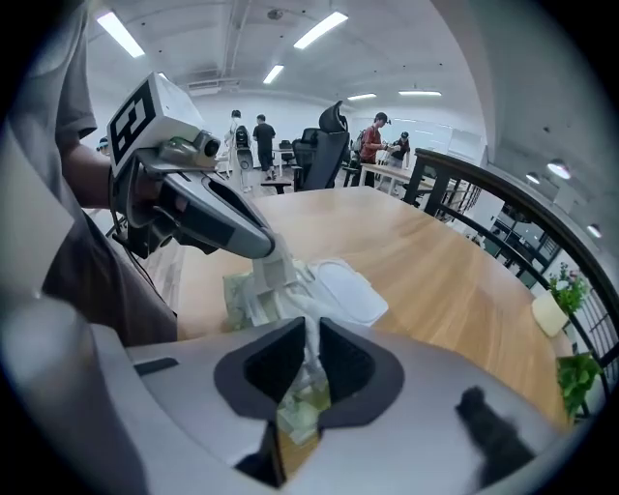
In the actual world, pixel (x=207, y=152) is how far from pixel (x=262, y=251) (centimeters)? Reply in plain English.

The distance from pixel (x=207, y=152) to pixel (x=262, y=251) is 11.5 cm.

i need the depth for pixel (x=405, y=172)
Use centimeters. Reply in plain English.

Pixel (x=405, y=172) sits 165.5 cm from the camera.

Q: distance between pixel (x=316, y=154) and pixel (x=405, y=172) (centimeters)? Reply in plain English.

A string stretched from pixel (x=316, y=154) to pixel (x=405, y=172) would measure 144.3 cm.

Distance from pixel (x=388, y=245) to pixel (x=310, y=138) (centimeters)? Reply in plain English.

Pixel (x=388, y=245) lies at a distance from pixel (x=310, y=138) of about 161.1 cm.

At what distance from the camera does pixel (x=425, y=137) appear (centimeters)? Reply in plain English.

The depth of pixel (x=425, y=137) is 311.6 cm.

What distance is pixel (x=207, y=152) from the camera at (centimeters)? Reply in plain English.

From the viewpoint of this photo, pixel (x=207, y=152) is 11.0 cm away.

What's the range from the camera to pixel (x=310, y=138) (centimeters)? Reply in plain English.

Judging by eye, pixel (x=310, y=138) is 139.0 cm from the camera.

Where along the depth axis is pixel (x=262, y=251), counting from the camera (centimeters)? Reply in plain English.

The estimated depth of pixel (x=262, y=251) from the camera is 12.5 cm.

